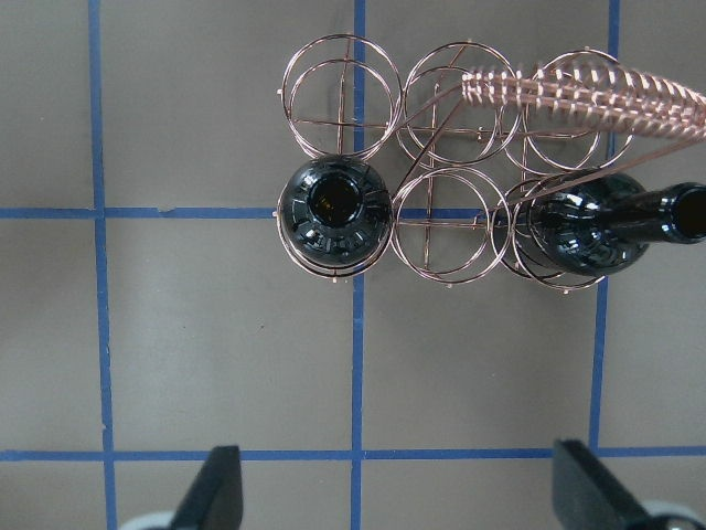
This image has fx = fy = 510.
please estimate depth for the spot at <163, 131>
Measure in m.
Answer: Around 0.473m.
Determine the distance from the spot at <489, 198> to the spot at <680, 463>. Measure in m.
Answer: Around 0.336m.
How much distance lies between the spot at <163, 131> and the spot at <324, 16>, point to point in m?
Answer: Around 0.183m.
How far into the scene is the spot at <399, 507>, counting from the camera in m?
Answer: Around 0.514m.
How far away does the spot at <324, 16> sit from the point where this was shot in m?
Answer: Around 0.467m.
